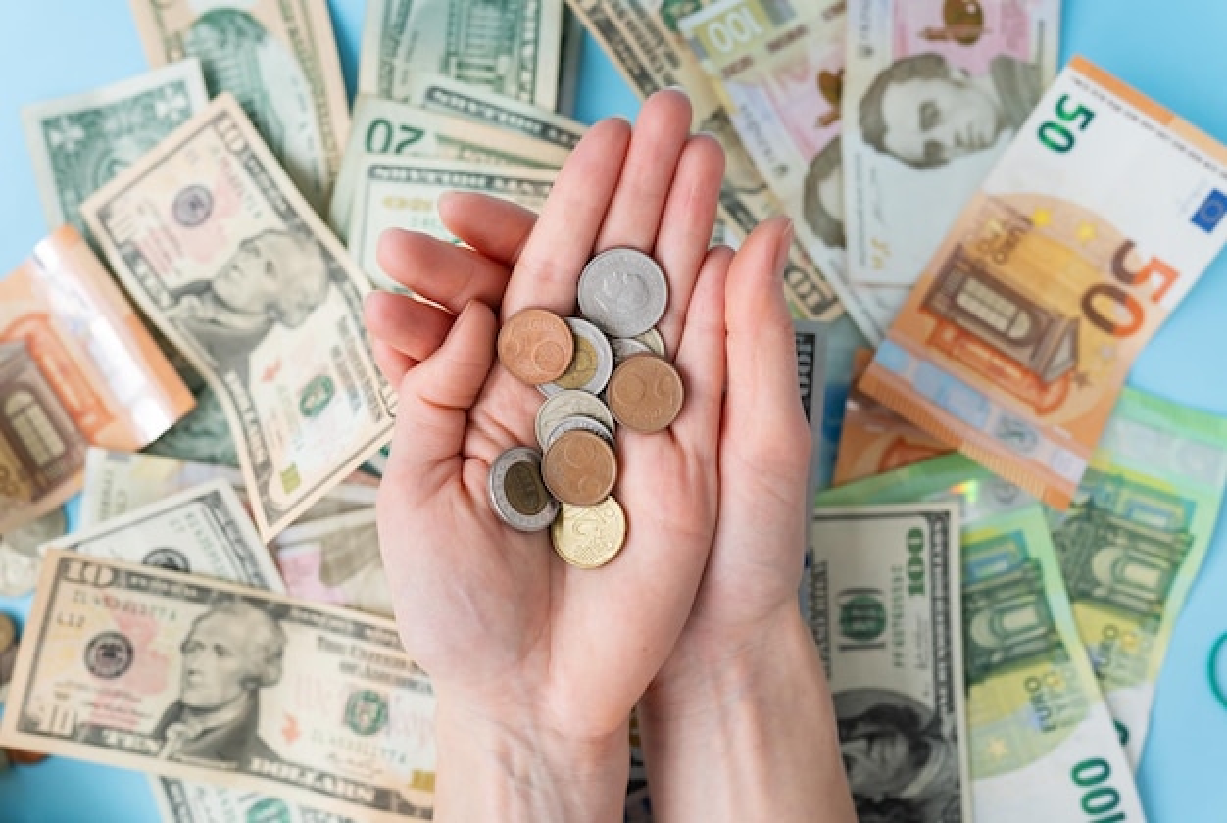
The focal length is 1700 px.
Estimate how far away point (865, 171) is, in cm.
59.5
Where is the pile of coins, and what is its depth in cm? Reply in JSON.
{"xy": [585, 402], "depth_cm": 48.8}
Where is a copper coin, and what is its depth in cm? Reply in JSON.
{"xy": [536, 345], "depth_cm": 47.9}
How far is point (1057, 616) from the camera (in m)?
0.59
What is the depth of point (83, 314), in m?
0.62
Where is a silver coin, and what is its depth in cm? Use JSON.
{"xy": [622, 292], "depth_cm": 48.1}
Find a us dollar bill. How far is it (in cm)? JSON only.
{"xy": [251, 306], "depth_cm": 61.0}
